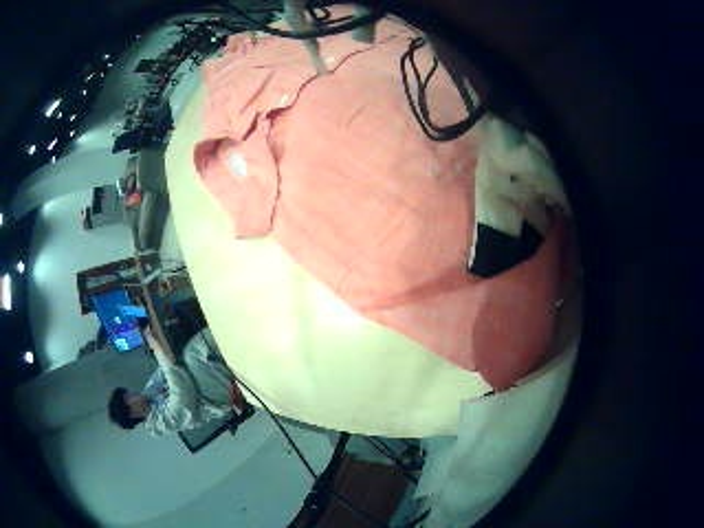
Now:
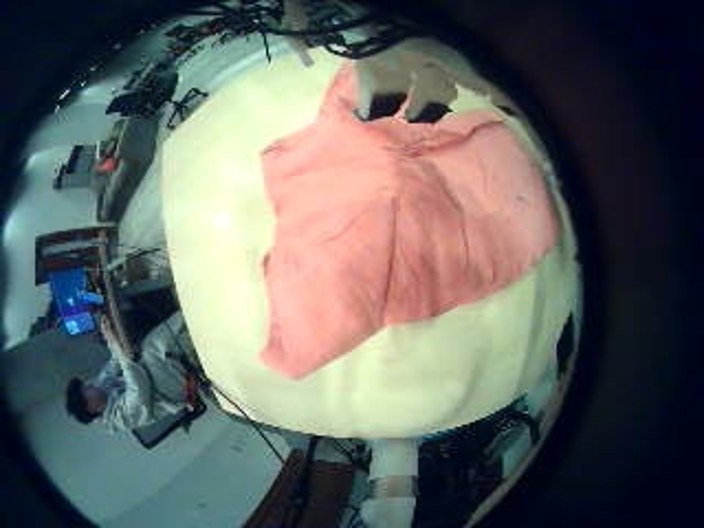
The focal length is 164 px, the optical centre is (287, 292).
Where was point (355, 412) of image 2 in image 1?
[399, 396]
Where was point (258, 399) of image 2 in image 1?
[275, 385]
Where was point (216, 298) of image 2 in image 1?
[216, 267]
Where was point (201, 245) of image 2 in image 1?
[198, 220]
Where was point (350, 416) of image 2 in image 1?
[394, 404]
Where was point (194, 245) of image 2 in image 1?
[194, 223]
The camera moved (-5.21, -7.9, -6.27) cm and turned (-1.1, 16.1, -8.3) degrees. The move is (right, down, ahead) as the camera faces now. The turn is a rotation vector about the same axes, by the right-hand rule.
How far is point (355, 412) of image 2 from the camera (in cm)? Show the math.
Same point in image 1: (399, 396)
Lens distortion: too large to triangulate
Depth by eye ≈ 22.1 cm
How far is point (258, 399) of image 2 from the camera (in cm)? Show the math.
Same point in image 1: (275, 385)
Lens distortion: too large to triangulate
Depth by eye ≈ 30.6 cm
